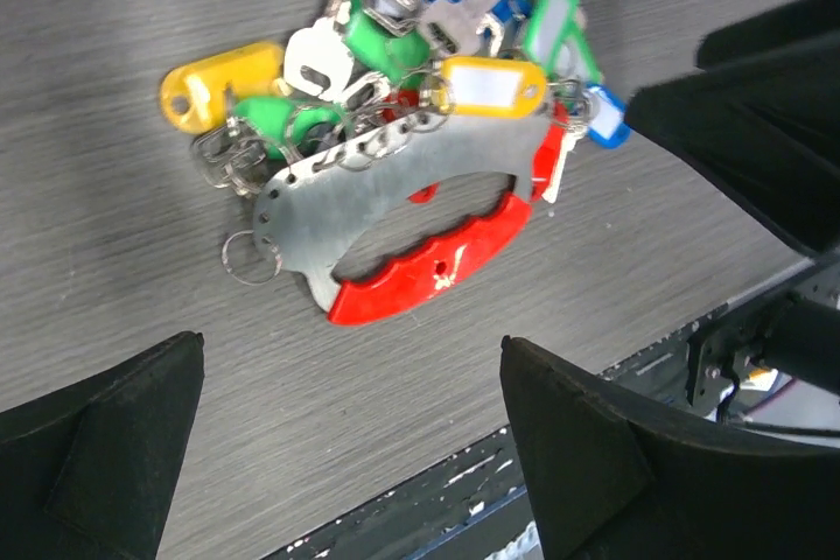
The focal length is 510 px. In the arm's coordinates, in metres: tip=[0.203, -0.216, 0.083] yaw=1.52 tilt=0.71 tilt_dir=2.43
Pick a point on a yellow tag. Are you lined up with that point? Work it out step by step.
Yellow tag: at (244, 69)
Where the gripper would land if it went straight down: (273, 276)
Error right in the image ≈ -0.009 m
Error up in the image ≈ 0.079 m
Image right, in the arm's axes = (cos(yaw), sin(yaw)) = (cos(1.52), sin(1.52)) = (0.051, 0.999)
Image up, in the arm's axes = (-sin(yaw), cos(yaw)) = (-0.999, 0.051)
Move = error right × image right + error up × image up = -0.009 × (0.051, 0.999) + 0.079 × (-0.999, 0.051) = (-0.079, -0.005) m
Goal = tip + move = (0.203, -0.216) + (-0.079, -0.005) = (0.124, -0.221) m
Length of the move = √((-0.079)² + (-0.005)²) = 0.079 m
Lined up (within 0.02 m)? 0.079 ≥ 0.02, so no
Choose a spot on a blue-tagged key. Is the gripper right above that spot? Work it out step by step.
Blue-tagged key: at (608, 128)
Where the gripper would land if it went straight down: (273, 276)
Error right in the image ≈ 0.179 m
Error up in the image ≈ 0.056 m
Image right, in the arm's axes = (cos(yaw), sin(yaw)) = (cos(1.52), sin(1.52)) = (0.051, 0.999)
Image up, in the arm's axes = (-sin(yaw), cos(yaw)) = (-0.999, 0.051)
Move = error right × image right + error up × image up = 0.179 × (0.051, 0.999) + 0.056 × (-0.999, 0.051) = (-0.047, 0.182) m
Goal = tip + move = (0.203, -0.216) + (-0.047, 0.182) = (0.156, -0.034) m
Length of the move = √((-0.047)² + 0.182²) = 0.188 m
Lined up (within 0.02 m)? 0.188 ≥ 0.02, so no
